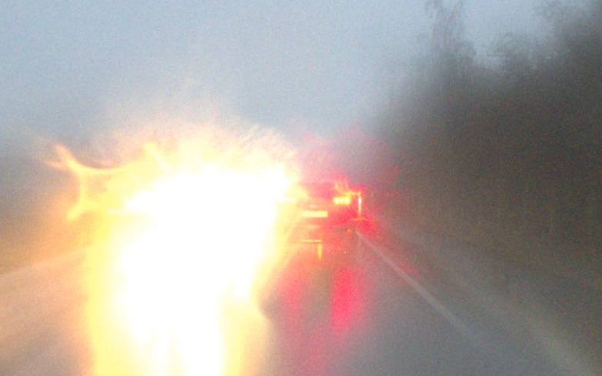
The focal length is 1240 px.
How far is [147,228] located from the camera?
122 ft

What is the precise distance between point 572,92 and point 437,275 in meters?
14.5

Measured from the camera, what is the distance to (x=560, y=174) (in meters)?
38.9

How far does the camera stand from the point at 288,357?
24529 mm

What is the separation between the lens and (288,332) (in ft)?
81.1

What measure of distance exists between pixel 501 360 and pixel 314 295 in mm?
13792

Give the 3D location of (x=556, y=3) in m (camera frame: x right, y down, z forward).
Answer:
(9.17, -6.30, 44.28)

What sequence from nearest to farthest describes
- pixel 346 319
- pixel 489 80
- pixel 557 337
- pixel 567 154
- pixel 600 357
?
pixel 600 357 < pixel 557 337 < pixel 346 319 < pixel 567 154 < pixel 489 80

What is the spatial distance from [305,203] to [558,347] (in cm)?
1226

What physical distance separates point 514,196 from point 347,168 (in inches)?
863

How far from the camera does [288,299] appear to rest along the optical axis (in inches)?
969

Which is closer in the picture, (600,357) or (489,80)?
(600,357)

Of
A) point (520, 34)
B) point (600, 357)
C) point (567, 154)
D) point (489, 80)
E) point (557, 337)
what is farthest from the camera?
point (489, 80)

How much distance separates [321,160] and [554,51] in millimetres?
13781

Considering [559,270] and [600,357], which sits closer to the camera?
[600,357]

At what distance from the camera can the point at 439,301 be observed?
53.3ft

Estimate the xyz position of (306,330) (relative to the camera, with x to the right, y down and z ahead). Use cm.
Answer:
(10, 270, 2472)

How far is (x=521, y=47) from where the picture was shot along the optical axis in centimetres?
4764

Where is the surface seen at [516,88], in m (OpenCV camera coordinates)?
(7.61, -3.38, 43.74)

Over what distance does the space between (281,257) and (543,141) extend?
17569 millimetres

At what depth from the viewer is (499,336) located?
12734mm

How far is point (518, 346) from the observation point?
12.3 meters

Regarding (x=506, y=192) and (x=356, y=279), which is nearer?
(x=356, y=279)
